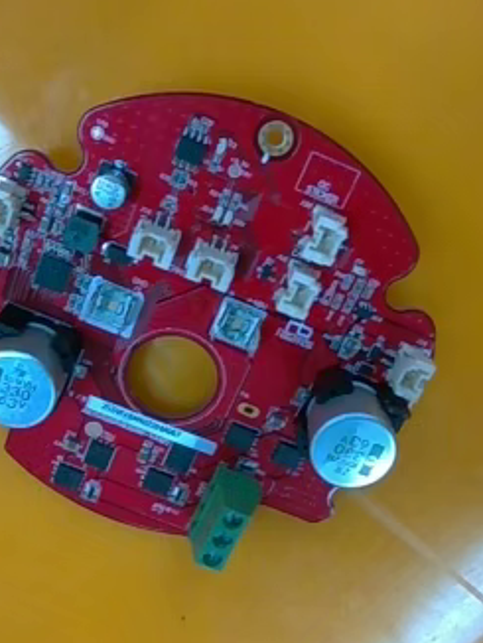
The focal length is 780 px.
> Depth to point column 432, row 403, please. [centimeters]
16.6
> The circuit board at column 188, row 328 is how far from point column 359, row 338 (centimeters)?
3.3
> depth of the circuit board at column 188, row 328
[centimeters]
15.0
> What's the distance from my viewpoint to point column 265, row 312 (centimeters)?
14.9
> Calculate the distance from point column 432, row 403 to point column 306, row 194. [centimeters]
5.5
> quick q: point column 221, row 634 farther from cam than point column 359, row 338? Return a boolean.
True
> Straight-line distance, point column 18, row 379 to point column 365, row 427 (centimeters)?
6.3
